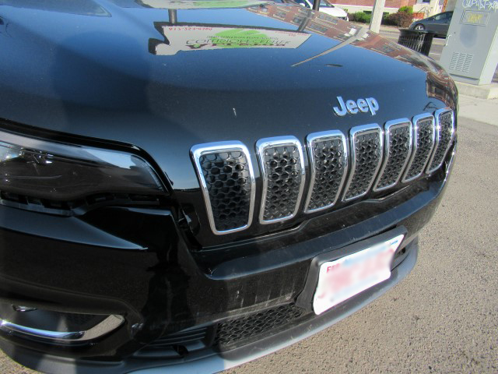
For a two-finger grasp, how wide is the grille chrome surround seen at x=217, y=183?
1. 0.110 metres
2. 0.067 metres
1
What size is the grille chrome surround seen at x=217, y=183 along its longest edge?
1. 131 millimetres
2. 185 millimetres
2
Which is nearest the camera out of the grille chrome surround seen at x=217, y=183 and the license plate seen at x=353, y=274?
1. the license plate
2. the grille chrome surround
2
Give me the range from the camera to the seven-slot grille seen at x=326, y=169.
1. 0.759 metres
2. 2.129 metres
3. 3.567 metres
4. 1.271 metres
4
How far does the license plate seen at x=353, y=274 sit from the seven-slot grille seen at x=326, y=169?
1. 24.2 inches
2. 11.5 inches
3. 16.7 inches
2
